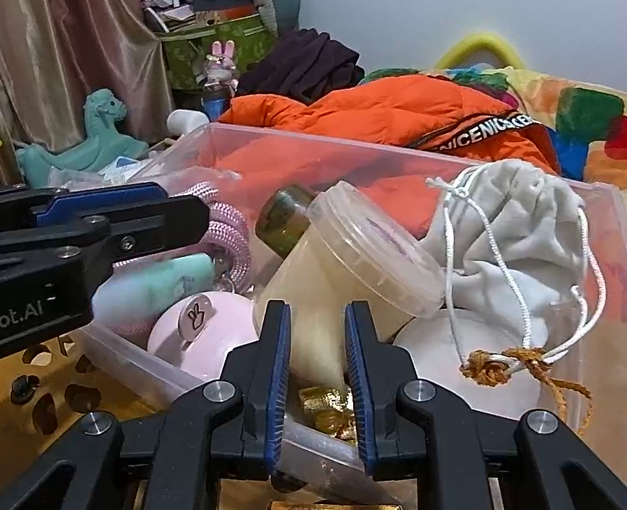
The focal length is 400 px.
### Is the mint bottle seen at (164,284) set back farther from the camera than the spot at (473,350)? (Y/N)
Y

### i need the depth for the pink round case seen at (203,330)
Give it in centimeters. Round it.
16cm

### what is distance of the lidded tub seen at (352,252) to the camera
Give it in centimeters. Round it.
14cm

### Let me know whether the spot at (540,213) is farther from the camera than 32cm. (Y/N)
N

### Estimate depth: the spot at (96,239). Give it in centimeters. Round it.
10cm

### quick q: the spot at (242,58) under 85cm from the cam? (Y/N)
N

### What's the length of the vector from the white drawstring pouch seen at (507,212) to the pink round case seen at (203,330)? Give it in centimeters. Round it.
14cm

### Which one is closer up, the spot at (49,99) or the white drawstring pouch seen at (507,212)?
The white drawstring pouch seen at (507,212)

